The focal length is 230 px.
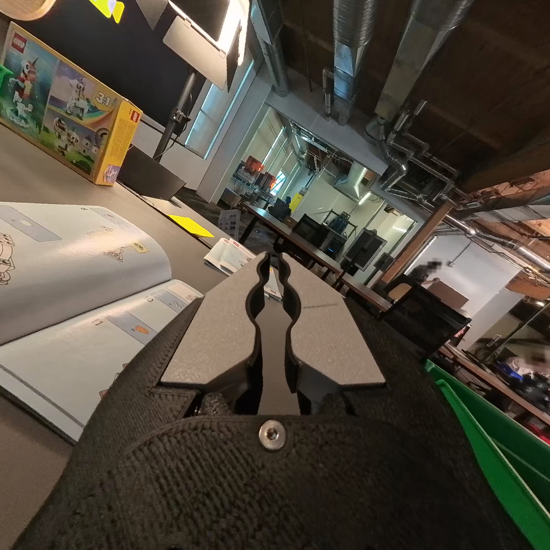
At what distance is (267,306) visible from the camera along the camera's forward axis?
0.375m

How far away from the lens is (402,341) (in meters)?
1.859

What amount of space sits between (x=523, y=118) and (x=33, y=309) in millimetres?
4725

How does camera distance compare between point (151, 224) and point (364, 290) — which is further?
point (364, 290)

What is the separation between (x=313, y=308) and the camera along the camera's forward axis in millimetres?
90

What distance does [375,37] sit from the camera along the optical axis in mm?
2871

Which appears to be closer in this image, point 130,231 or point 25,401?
point 25,401

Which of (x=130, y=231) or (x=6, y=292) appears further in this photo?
(x=130, y=231)

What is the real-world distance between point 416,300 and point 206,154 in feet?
16.018

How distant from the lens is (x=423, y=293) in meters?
1.702

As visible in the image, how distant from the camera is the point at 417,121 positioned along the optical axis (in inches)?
145.85

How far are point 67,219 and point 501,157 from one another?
16.493 ft

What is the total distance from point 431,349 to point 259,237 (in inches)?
150.45

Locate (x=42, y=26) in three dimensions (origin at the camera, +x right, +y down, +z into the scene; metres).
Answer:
(-1.155, -1.234, 1.147)

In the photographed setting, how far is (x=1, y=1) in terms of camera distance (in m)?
0.353

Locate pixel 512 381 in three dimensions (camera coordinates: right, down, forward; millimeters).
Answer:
(2465, 1110, 2394)

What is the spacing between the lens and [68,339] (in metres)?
0.145

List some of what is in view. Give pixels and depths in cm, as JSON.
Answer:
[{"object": "open instruction booklet", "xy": [74, 283], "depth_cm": 16.8}, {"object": "yellow note", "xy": [190, 224], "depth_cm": 50.2}]
